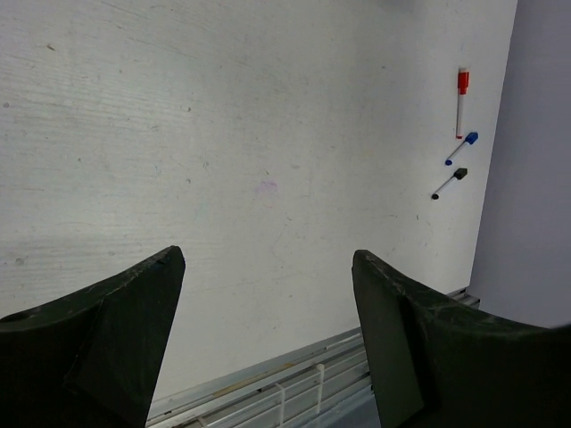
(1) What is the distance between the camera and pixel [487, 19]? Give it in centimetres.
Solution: 59.1 cm.
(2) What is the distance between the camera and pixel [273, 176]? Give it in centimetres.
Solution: 33.9 cm.
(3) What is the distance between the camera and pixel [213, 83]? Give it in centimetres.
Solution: 28.1 cm.
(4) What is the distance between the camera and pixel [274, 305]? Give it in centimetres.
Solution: 37.0 cm.
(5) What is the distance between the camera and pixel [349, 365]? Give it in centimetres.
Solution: 49.3 cm.
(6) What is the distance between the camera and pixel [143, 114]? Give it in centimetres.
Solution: 25.0 cm.
